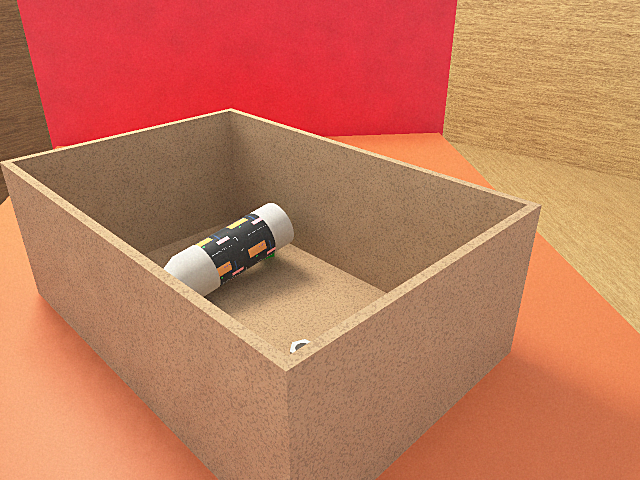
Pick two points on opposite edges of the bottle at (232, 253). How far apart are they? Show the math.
True size ~ 7.3 cm
Edges: (219, 231), (243, 271)
Size in the image = sqrt((243 - 219)**2 + (271 - 231)**2) = 47 px
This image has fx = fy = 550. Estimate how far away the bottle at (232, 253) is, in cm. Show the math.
Depth = focal length * true size / size in the image = 550 * 7.3 / 47 = 85.4 cm
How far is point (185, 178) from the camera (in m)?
0.977
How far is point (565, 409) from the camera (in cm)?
65.0
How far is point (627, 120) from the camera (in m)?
3.658
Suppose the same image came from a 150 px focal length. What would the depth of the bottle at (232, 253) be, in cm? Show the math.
Depth = focal length * true size / size in the image = 150 * 7.3 / 47 = 23.3 cm
